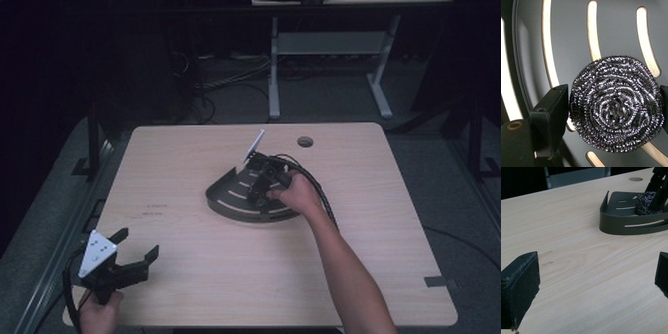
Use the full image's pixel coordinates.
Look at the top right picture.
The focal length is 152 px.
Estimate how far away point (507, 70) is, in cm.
13.8
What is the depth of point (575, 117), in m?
0.078
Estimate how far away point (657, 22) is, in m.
0.119
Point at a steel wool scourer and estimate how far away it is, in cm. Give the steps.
Location: (616, 104)
Opposite edges: (590, 63), (640, 145)
Apparent size = sqrt((640 - 590)^2 + (145 - 63)^2) = 96 px
Actual size ≈ 4.8 cm
Distance from the camera = focal length * actual size / apparent size = 152 * 4.8 / 96 = 7.6 cm
